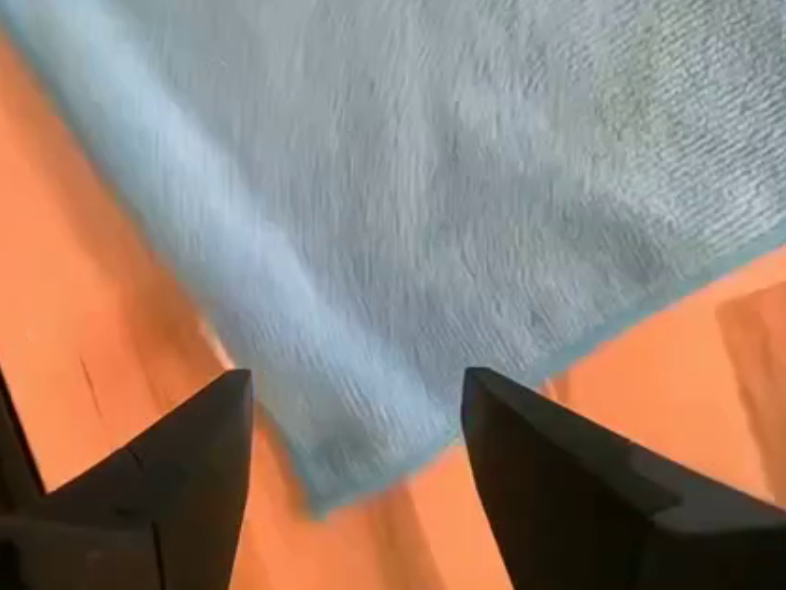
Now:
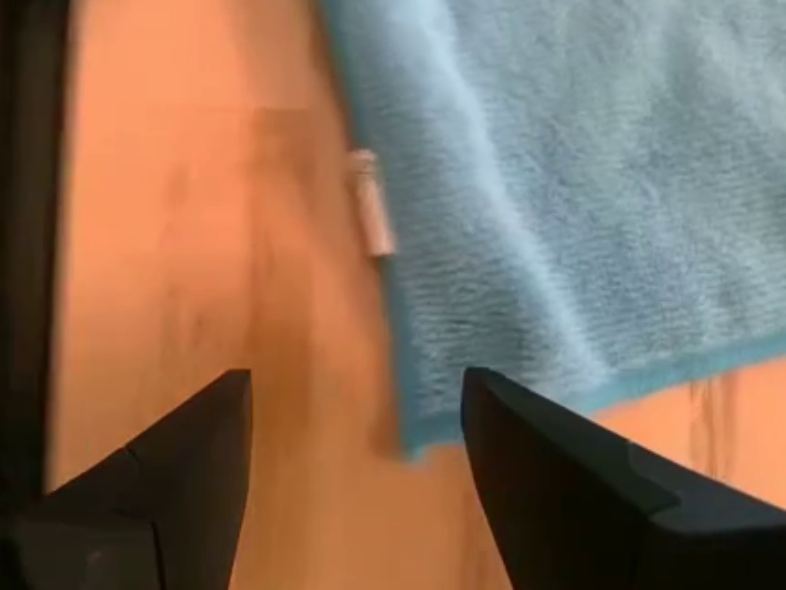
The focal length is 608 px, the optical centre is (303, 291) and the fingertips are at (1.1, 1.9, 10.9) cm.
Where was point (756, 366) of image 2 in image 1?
[579, 362]
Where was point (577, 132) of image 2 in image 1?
[372, 229]
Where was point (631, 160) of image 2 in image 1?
[425, 234]
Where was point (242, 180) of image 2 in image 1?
[130, 353]
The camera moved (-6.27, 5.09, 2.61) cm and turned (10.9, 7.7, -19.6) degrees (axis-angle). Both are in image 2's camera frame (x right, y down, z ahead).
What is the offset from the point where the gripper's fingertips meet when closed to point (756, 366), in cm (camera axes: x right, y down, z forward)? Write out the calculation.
In image 1: (579, 362)
Lens distortion: small
With the camera's turn undone = (579, 362) rotated by (-10.9, -7.7, 19.6) degrees = (440, 552)
Disparity in x = 440 − 756 = -316 px
Pixels from centre = 440 − 303 = 137 px
Depth = (focal length × move right − pixels from centre × move ahead) ÷ disparity = (608 × (-6.27) − 137 × 2.61) ÷ (-316) = (-3812.16 − 357.57) ÷ (-316) = -4169.73 ÷ (-316) = 13.2 cm
Right of the camera ≈ 10.0 cm
Down from the camera ≈ 1.6 cm
Offset = (right, down, depth) − fingertips = (10.0, 1.6, 13.2) − (1.1, 1.9, 10.9) = (8.9, -0.3, 2.3) cm
Would closing now pinch that exact spot? no
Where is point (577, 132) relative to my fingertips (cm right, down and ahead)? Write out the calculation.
In image 1: (372, 229)
Lens distortion: small
With the camera's turn undone = (372, 229) rotated by (-10.9, -7.7, 19.6) degrees = (288, 356)
Disparity in x = 288 − 577 = -289 px
Pixels from centre = 288 − 303 = -15 px
Depth = (focal length × move right − pixels from centre × move ahead) ÷ disparity = (608 × (-6.27) − (-15) × 2.61) ÷ (-289) = (-3812.16 − (-39.15)) ÷ (-289) = -3773.01 ÷ (-289) = 13.1 cm
Right of the camera = (x − centre x) × depth ÷ focal length = (577 − 303) × 13.1 ÷ 608 = 5.9 cm
Down from the camera = (y − centre y) × depth ÷ focal length = (132 − 291) × 13.1 ÷ 608 = -3.4 cm
Offset = (right, down, depth) − fingertips = (5.9, -3.4, 13.1) − (1.1, 1.9, 10.9) = (4.8, -5.3, 2.2) cm
Would closing now pinch that exact spot? no
